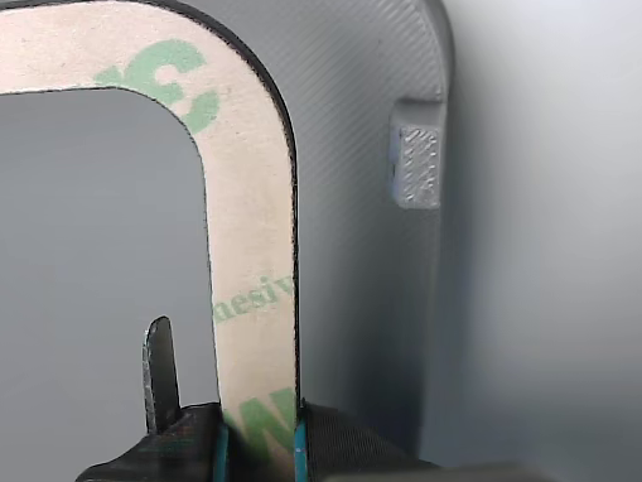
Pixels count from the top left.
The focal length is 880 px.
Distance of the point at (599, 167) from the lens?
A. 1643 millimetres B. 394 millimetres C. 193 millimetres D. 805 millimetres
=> C.
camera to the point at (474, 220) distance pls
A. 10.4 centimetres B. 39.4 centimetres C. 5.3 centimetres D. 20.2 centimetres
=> D.
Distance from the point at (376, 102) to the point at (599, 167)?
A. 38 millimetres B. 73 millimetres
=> B.
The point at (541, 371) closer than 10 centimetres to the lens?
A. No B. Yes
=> A.
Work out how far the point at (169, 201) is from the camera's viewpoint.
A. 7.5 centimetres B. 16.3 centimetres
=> B.
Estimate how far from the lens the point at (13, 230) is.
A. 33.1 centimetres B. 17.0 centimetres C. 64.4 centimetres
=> B.
